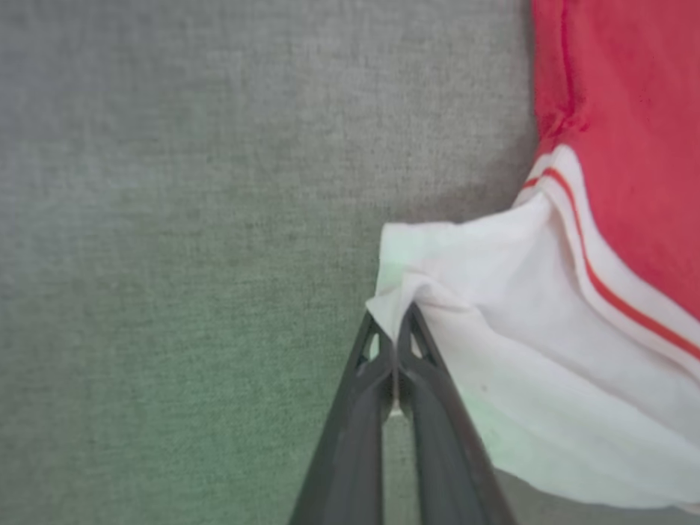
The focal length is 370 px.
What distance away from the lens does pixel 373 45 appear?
123mm

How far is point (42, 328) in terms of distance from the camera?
12.0 centimetres

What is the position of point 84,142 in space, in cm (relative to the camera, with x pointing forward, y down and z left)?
(11.7, -3.6, 7.9)

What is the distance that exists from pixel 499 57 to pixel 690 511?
0.782ft

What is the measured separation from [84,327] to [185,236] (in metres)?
0.04

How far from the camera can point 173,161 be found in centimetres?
11.9

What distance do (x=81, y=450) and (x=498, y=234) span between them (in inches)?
5.86

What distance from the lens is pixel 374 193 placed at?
125 mm

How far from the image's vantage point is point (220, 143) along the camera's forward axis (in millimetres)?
120

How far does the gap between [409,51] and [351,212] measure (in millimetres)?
60

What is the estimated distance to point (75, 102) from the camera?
0.12 metres

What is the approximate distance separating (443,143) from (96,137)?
109mm

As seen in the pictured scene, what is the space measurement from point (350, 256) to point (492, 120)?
72mm

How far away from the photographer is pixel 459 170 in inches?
5.01

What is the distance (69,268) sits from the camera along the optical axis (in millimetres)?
119

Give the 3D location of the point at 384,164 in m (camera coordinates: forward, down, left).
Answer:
(0.125, -0.033, -0.012)

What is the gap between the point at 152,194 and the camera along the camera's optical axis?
119 millimetres

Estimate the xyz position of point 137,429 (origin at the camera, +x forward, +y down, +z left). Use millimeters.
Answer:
(126, 54, 68)
